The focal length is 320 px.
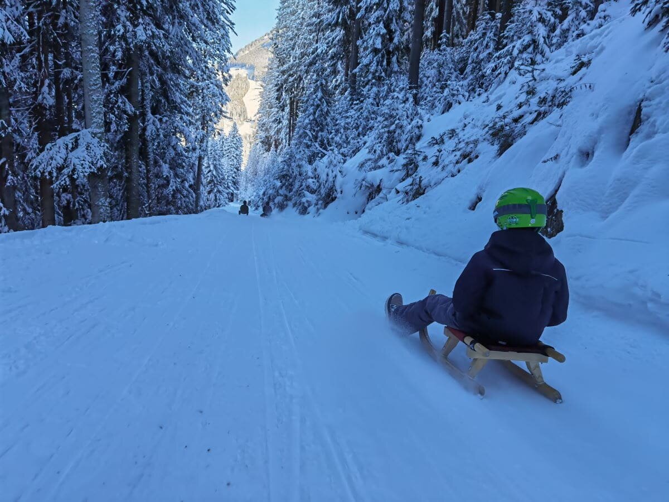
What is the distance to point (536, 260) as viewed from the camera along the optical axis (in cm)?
229

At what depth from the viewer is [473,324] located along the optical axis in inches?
101

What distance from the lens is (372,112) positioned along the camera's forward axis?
18.4 metres

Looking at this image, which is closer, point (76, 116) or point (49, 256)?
point (49, 256)

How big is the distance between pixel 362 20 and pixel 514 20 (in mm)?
11875

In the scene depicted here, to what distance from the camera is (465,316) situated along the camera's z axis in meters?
2.55

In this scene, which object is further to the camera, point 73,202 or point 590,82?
point 73,202

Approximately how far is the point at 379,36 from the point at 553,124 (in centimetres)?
1569

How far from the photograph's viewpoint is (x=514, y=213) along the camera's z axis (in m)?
2.30

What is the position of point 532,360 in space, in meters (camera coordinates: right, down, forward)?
(1.47, 0.81, 2.36)

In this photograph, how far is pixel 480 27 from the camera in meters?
14.1

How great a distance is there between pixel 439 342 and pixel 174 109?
14634 millimetres

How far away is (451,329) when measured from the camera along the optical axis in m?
2.74

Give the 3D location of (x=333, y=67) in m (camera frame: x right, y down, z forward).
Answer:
(-0.07, -14.66, 25.53)

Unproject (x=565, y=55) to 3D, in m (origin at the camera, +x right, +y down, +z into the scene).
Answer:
(6.05, -5.11, 8.34)

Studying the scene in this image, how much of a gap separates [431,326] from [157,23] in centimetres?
1302

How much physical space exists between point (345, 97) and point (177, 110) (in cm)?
1224

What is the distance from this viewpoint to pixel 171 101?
43.3ft

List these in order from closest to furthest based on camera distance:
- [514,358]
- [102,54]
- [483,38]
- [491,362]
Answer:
[514,358]
[491,362]
[102,54]
[483,38]

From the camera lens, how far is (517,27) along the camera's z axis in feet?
37.7

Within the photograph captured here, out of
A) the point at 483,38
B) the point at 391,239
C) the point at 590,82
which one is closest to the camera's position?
the point at 590,82

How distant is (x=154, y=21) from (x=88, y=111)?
490 centimetres

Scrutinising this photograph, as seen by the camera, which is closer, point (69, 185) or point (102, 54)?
point (69, 185)
